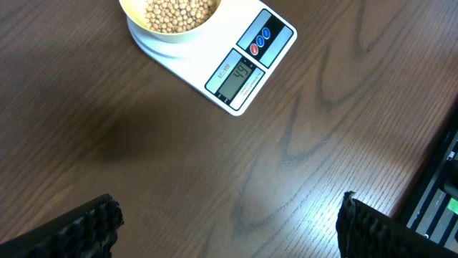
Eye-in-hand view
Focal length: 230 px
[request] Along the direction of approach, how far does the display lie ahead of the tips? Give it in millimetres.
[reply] 242
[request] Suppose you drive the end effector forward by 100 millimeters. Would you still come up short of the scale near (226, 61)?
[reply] Yes.
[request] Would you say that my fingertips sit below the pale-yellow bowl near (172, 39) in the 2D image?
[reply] Yes.
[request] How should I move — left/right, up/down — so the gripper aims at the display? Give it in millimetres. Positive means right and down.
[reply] (13, -1)
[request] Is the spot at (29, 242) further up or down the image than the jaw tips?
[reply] Down.
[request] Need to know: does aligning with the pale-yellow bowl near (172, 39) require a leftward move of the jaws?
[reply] Yes.
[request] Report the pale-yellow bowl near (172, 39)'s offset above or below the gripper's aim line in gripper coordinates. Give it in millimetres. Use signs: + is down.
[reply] -48
